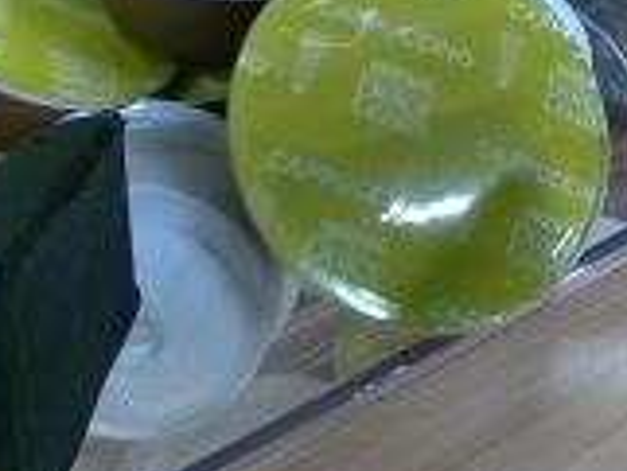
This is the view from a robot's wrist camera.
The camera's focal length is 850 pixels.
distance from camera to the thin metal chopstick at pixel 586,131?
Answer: Not visible
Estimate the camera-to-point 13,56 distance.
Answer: 12.1 centimeters
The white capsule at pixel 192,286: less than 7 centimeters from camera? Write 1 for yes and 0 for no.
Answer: 0
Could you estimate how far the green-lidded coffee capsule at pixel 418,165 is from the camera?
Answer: 10.8 centimeters
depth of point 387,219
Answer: 10.6 centimeters
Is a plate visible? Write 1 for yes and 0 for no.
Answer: 0
